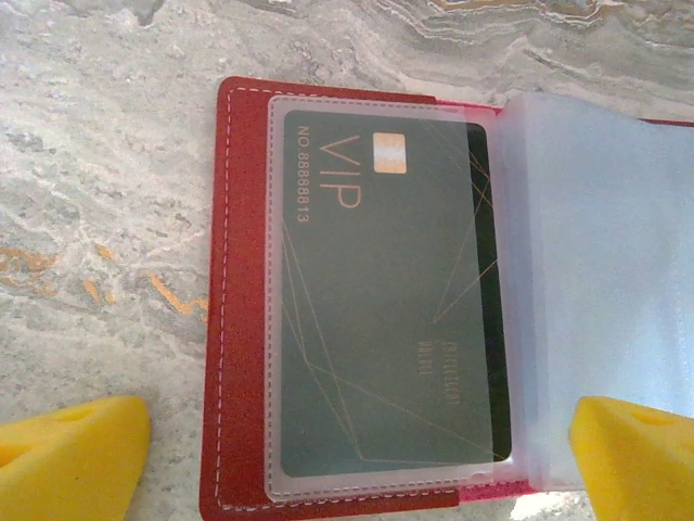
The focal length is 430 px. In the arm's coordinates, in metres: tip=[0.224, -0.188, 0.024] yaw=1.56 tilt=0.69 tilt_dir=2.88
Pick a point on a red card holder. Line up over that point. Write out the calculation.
Red card holder: at (232, 483)
Going straight down, the gripper lands at: (356, 419)
Gap right in the image ≈ -0.027 m
Gap up in the image ≈ -0.012 m
Image right, in the arm's axes = (cos(yaw), sin(yaw)) = (cos(1.56), sin(1.56)) = (0.011, 1.000)
Image up, in the arm's axes = (-sin(yaw), cos(yaw)) = (-1.000, 0.011)
Move = gap right · image right + gap up · image up = -0.027 · (0.011, 1.000) + (-0.012) · (-1.000, 0.011) = (0.012, -0.027) m
Goal = tip + move = (0.224, -0.188) + (0.012, -0.027) = (0.236, -0.215) m
Distance to move = √(0.012² + (-0.027)²) = 0.030 m
Lined up before moving (within 0.02 m)? 0.030 ≥ 0.02, so no
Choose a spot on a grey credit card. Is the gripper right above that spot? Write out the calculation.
Grey credit card: at (394, 357)
Going straight down, the gripper lands at: (356, 419)
Gap right in the image ≈ 0.009 m
Gap up in the image ≈ 0.013 m
Image right, in the arm's axes = (cos(yaw), sin(yaw)) = (cos(1.56), sin(1.56)) = (0.011, 1.000)
Image up, in the arm's axes = (-sin(yaw), cos(yaw)) = (-1.000, 0.011)
Move = gap right · image right + gap up · image up = 0.009 · (0.011, 1.000) + 0.013 · (-1.000, 0.011) = (-0.013, 0.009) m
Goal = tip + move = (0.224, -0.188) + (-0.013, 0.009) = (0.211, -0.179) m
Distance to move = √((-0.013)² + 0.009²) = 0.016 m
Lined up (within 0.02 m)? 0.016 < 0.02, so yes
